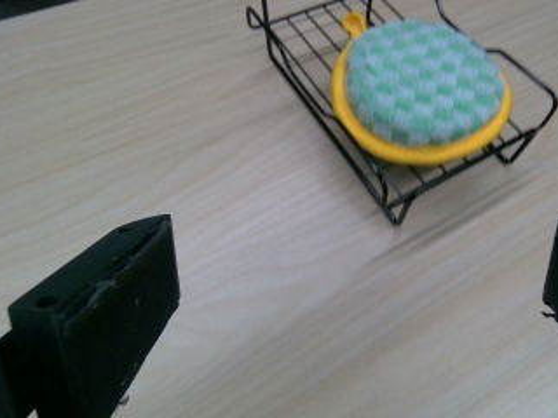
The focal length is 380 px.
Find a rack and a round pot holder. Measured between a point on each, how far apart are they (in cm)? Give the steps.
Rack: at (306, 37), depth: about 35.3 cm
Round pot holder: at (422, 96), depth: about 23.4 cm
Gap across the image: about 12.0 cm
Depth gap = 35.3 - 23.4 = 11.9 cm
Total distance = sqrt(gap across the image^2 + depth gap^2) = sqrt(12.0^2 + 11.9^2) = 16.9 cm
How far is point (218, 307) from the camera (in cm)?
23.2
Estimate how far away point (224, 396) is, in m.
0.209
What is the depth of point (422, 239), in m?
0.259
